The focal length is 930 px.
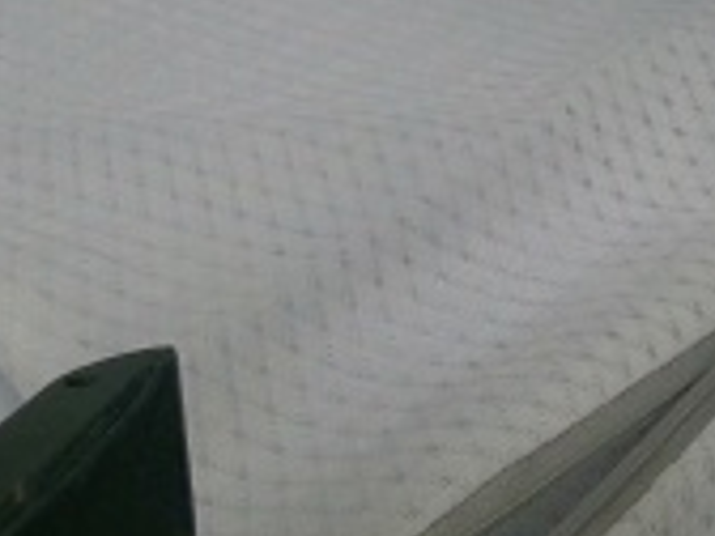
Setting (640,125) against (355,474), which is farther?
(640,125)

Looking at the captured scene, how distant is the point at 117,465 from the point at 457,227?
0.108 metres

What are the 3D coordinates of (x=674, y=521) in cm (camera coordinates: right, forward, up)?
(4.9, 13.6, -3.9)

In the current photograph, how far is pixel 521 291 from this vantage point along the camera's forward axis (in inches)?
6.66

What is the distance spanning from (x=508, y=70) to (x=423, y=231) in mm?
53

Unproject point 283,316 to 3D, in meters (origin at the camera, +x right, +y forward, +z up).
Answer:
(-0.013, 0.169, -0.009)

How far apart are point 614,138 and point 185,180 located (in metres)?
0.089

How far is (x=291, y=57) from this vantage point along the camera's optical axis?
0.708 feet

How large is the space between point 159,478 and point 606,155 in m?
0.130

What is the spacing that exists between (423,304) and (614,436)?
0.043m

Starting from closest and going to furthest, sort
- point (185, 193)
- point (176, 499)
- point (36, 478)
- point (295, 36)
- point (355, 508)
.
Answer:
point (36, 478)
point (176, 499)
point (355, 508)
point (185, 193)
point (295, 36)

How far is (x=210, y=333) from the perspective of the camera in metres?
0.167

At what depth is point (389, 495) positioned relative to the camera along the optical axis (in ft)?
0.469

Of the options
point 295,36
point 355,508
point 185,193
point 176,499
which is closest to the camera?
point 176,499

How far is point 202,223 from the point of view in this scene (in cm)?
18.5

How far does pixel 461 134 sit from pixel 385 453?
78 mm

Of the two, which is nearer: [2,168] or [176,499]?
[176,499]

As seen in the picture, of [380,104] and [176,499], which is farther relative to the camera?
[380,104]

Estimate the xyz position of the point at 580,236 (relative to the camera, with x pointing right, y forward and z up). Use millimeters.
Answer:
(44, 177, 6)

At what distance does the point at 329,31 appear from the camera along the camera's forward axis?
0.726 feet

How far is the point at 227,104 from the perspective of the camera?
20.7cm

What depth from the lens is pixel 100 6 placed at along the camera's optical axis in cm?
23.0

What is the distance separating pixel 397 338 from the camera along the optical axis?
0.164 metres
